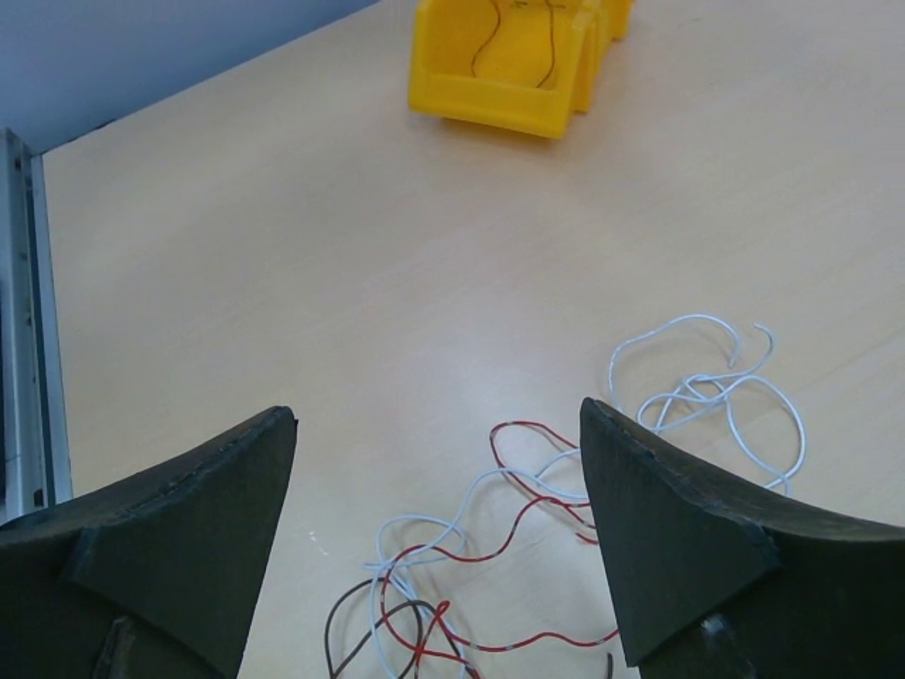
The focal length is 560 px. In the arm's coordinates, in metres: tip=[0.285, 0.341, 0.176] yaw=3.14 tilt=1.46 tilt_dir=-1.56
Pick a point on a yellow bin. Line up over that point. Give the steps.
Yellow bin: pixel (514, 64)
Going straight down, the gripper lands at: (491, 548)
Offset right in the image ~ 0.036 m
Offset up in the image ~ 0.368 m
Image right, in the arm's axes = (cos(yaw), sin(yaw)) = (cos(3.14), sin(3.14)) = (-1.000, 0.002)
Image up, in the arm's axes = (-sin(yaw), cos(yaw)) = (-0.002, -1.000)
Move = offset right * image right + offset up * image up = 0.036 * (-1.000, 0.002) + 0.368 * (-0.002, -1.000) = (-0.037, -0.368) m
Target = tip + move = (0.285, 0.341) + (-0.037, -0.368) = (0.248, -0.027) m
Length of the move = sqrt((-0.037)**2 + (-0.368)**2) = 0.370 m
Already lined up (within 0.02 m)? 0.370 >= 0.02, so no
